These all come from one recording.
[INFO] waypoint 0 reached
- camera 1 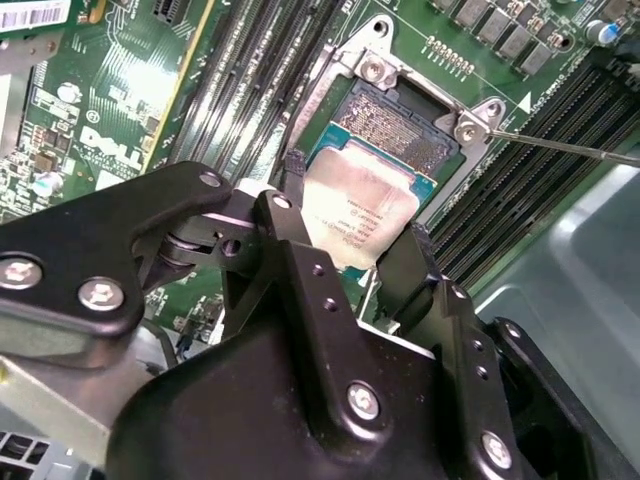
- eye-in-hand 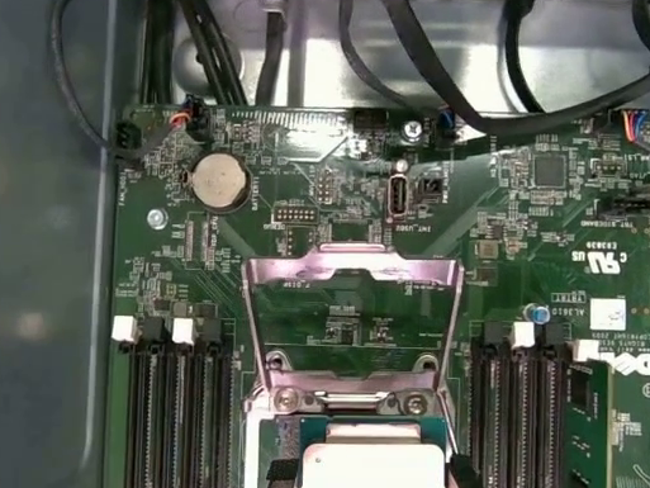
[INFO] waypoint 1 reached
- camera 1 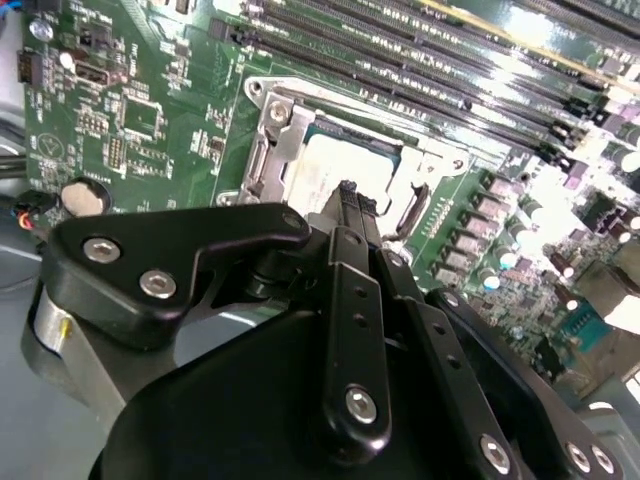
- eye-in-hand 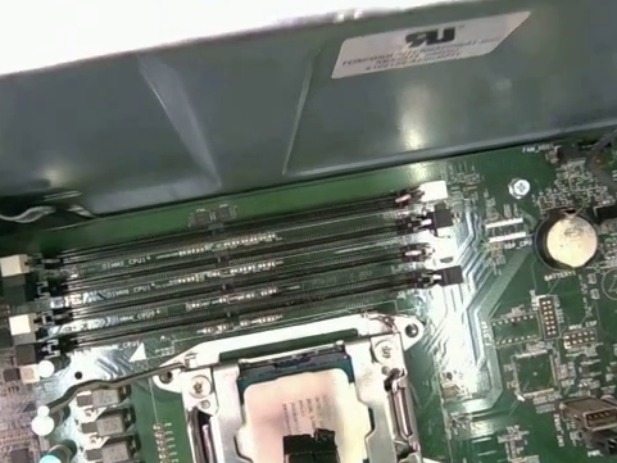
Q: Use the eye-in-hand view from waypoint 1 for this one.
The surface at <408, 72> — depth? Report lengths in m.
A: 0.099 m
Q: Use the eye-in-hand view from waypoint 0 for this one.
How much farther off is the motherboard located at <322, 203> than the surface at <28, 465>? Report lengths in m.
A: 0.045 m
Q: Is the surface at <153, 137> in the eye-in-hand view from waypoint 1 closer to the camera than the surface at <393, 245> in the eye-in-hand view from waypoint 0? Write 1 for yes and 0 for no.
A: 1
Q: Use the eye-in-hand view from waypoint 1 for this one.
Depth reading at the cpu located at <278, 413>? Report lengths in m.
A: 0.180 m
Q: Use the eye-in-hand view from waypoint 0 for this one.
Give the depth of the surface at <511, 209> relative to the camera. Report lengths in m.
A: 0.186 m
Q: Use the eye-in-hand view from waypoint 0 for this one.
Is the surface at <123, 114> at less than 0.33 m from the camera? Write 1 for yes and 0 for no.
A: 1
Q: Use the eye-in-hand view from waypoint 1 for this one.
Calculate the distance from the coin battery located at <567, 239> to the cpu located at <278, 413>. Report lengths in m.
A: 0.127 m
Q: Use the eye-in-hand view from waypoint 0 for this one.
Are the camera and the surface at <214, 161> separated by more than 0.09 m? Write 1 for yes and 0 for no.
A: 1
